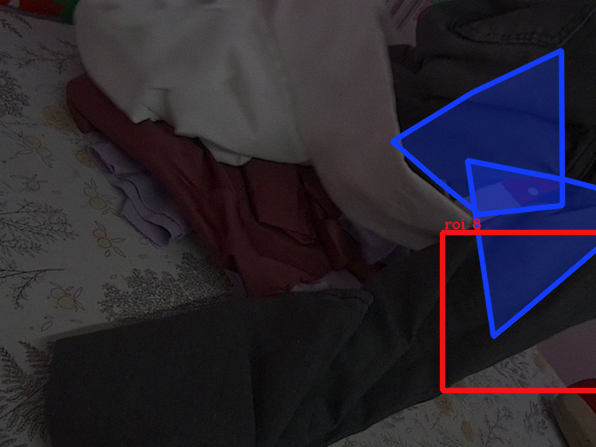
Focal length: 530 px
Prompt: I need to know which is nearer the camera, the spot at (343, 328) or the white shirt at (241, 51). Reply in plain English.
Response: I'd say the spot at (343, 328).

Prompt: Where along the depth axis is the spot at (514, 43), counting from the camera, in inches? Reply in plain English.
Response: I'd say 14.9 inches.

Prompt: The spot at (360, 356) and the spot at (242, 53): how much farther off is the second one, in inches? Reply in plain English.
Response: by 4.4 inches

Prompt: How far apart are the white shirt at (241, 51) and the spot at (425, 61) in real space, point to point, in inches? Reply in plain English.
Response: Just about 5.5 inches.

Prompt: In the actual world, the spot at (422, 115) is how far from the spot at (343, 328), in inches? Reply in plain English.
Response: About 6.9 inches apart.

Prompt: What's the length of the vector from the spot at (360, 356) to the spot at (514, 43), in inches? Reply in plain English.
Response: Straight line: 9.1 inches.

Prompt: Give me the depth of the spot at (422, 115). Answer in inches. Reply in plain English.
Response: 16.2 inches, roughly.

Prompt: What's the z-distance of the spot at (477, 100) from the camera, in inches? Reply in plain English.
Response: Somewhere near 15.1 inches.

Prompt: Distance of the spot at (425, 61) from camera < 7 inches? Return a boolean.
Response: false

